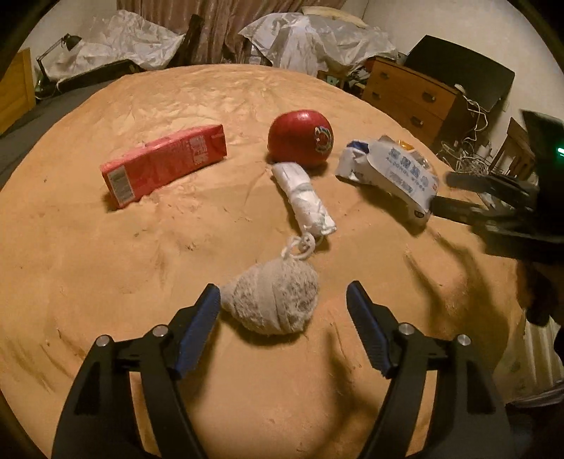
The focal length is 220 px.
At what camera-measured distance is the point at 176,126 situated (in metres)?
0.277

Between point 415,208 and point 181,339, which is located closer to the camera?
point 181,339

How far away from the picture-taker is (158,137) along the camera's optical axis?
9.70 inches

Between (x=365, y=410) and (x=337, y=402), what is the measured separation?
0.070 feet

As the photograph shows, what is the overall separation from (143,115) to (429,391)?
53.7cm

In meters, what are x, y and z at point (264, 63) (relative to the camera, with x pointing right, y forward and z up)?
(-0.183, 1.489, 1.509)

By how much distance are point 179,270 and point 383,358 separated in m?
0.126

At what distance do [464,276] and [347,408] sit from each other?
0.671ft

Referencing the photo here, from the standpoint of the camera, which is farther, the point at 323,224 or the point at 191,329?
the point at 323,224

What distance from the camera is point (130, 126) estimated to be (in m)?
0.262

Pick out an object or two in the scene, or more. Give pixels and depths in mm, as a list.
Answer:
- wooden dresser (412, 95): 983 mm
- grey balled sock (271, 300): 109 mm
- red carton (164, 164): 166 mm
- tan bedspread (106, 268): 113 mm
- red ball (300, 143): 205 mm

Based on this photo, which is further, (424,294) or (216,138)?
(216,138)

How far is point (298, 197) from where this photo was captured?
0.173 m

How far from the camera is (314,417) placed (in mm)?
86

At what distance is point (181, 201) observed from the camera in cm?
16.7

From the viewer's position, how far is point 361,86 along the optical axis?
4.635 feet

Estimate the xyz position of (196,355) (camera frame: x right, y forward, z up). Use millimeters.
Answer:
(-37, 74, -51)

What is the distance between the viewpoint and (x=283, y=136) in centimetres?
20.5
